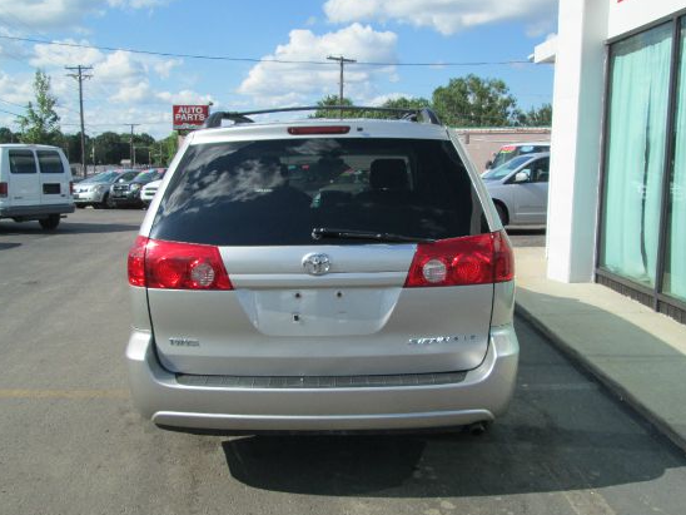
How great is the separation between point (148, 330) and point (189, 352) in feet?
0.78

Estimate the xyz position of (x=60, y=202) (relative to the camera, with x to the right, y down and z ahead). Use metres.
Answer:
(-7.19, -1.40, 16.55)

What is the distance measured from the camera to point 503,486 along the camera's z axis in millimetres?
3443

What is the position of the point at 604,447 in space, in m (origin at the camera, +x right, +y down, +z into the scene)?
(1.55, 1.13, 3.94)

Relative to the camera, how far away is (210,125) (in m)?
4.03

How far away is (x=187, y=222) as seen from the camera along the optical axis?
3194mm

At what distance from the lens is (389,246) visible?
3.08m

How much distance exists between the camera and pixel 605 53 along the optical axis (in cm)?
821

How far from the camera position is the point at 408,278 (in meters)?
3.06

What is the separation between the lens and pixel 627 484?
350 centimetres

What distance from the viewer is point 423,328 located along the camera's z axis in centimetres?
310

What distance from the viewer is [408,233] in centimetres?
313

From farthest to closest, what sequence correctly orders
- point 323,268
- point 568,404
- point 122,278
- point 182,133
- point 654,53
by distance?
point 182,133 > point 122,278 > point 654,53 > point 568,404 > point 323,268

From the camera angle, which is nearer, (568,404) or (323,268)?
(323,268)

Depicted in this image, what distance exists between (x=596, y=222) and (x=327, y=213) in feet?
20.4

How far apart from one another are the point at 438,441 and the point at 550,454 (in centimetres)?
64

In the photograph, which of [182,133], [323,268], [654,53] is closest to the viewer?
[323,268]

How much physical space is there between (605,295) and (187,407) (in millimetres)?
6063

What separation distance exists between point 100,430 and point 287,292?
76.1 inches

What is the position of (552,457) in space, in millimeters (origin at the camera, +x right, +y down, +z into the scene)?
(1198, 1145, 3784)

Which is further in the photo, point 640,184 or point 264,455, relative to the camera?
point 640,184

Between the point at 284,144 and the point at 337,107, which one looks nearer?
the point at 284,144

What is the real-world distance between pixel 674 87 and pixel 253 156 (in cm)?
518
